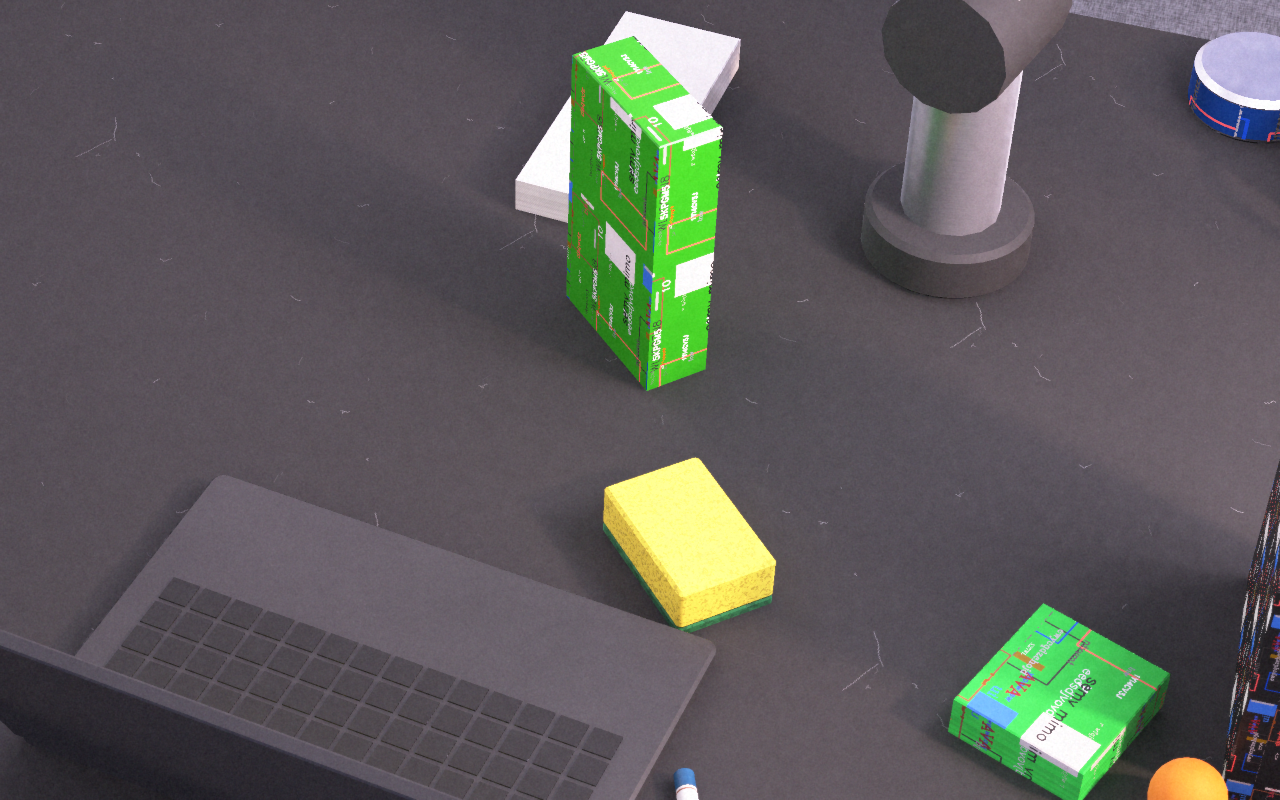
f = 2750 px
Q1. distance camera pixel (1241, 706)
A1. About 1.38 metres.

Q2. Is the separation between the box @ (641, 210) and the camera under 0.9 metres? True or false?
A2. False.

Q3. Which of pixel (858, 54) and the sponge @ (688, 546) is the camera farther from?
A3. It would be pixel (858, 54).

